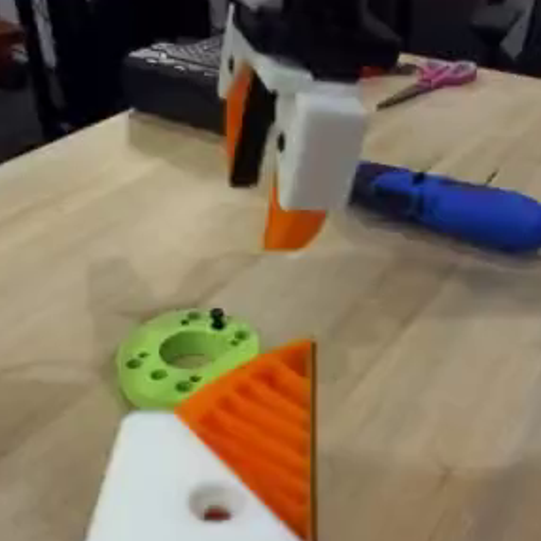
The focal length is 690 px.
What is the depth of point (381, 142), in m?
0.737
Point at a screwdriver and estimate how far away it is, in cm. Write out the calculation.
Pixel: (488, 216)
Opposite edges: (461, 240), (473, 184)
Span in the image = sqrt((473 - 461)^2 + (240 - 184)^2) = 57 px
Real span: about 4.5 cm
Depth = focal length * real span / span in the image = 690 * 4.5 / 57 = 54.5 cm
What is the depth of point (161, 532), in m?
0.125
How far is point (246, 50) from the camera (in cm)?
35.2
